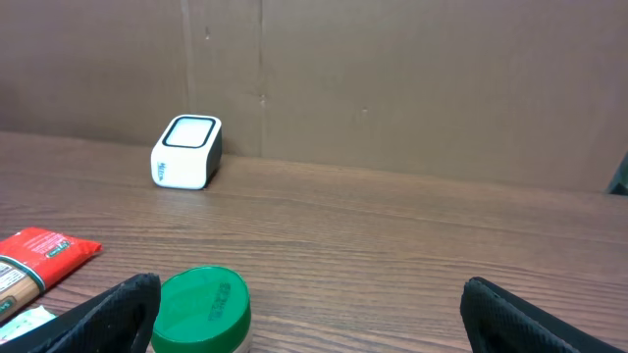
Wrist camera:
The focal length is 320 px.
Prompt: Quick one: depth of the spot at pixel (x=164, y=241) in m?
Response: Around 0.394m

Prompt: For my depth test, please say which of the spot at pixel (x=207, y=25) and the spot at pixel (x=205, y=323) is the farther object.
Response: The spot at pixel (x=207, y=25)

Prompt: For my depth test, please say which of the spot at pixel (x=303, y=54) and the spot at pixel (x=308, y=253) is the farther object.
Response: The spot at pixel (x=303, y=54)

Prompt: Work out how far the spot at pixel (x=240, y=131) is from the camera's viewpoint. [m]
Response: Around 0.636m

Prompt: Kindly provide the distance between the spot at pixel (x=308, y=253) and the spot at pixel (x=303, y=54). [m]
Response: Around 0.351m

